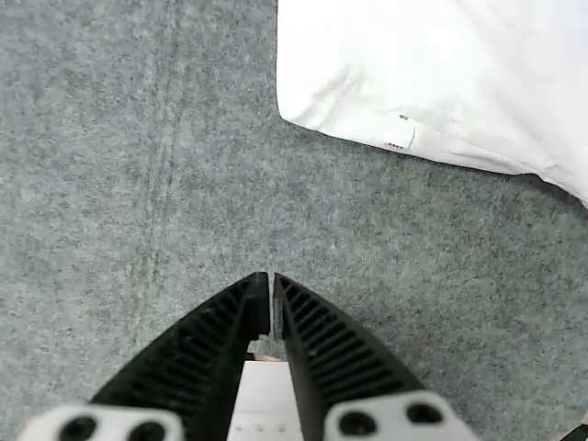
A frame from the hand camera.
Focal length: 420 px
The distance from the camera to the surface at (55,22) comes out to 21cm.
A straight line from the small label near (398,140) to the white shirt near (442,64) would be 4cm long.
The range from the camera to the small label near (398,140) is 21cm.
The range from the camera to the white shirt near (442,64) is 21cm.
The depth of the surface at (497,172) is 22cm.
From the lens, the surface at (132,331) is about 24cm away.
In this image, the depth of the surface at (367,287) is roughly 24cm.
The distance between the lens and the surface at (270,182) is 23cm.
